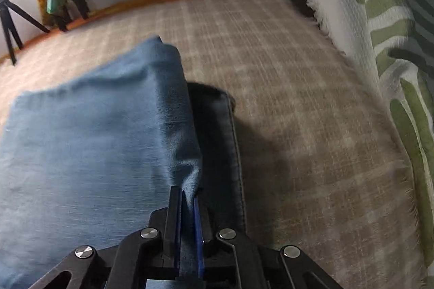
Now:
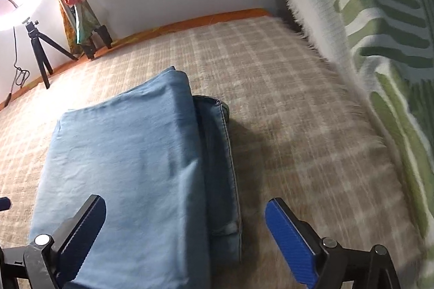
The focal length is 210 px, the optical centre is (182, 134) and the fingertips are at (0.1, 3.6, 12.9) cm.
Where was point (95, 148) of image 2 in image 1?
[48, 149]
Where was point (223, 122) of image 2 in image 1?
[231, 126]
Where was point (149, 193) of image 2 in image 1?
[119, 215]
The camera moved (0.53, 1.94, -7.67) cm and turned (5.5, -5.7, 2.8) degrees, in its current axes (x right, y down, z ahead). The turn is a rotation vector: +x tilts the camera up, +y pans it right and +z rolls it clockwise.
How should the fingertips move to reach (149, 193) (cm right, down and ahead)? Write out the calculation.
Same point in image 1: (119, 215)
Lens distortion: too large to triangulate
Estimated depth ≈ 19.0 cm
Right of the camera ≈ -3.1 cm
Down from the camera ≈ 5.6 cm
From the fingertips = (right, down, depth) − fingertips = (-3.1, 5.6, 19.0) − (0.1, 3.6, 12.9) = (-3.2, 2.0, 6.1) cm
Between the fingers? no
